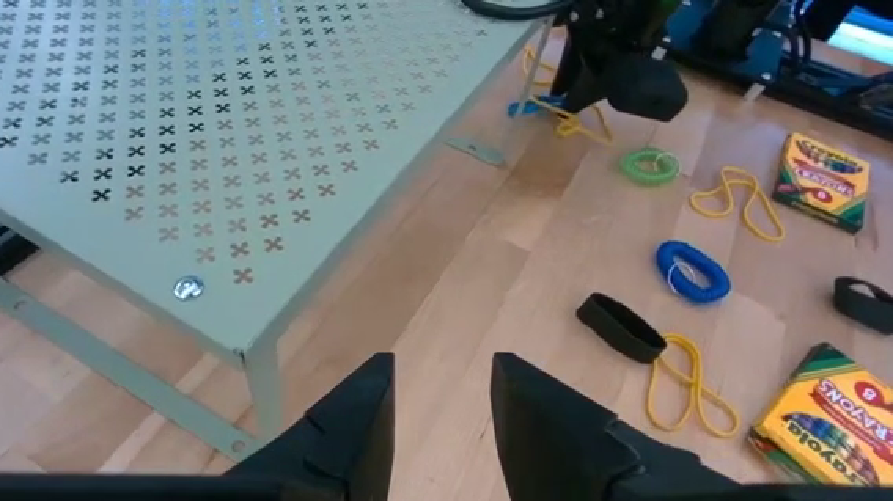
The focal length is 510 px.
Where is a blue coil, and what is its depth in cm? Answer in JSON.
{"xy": [675, 253], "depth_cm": 39.7}
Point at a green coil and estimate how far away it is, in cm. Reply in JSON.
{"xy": [650, 165], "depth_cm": 45.9}
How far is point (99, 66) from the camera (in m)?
0.223
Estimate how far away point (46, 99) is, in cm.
20.7
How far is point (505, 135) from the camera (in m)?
0.465
